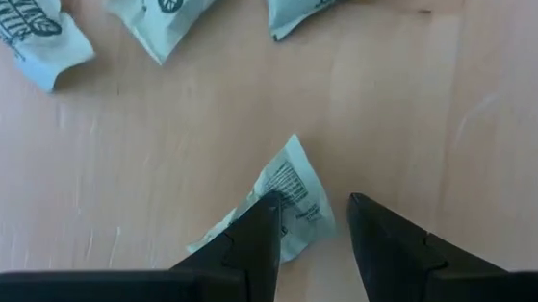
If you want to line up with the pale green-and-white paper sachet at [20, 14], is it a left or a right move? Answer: left
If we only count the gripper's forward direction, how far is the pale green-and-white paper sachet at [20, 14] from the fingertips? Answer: ~1 cm
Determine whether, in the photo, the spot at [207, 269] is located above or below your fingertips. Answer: below
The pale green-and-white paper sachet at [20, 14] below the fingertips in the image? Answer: no
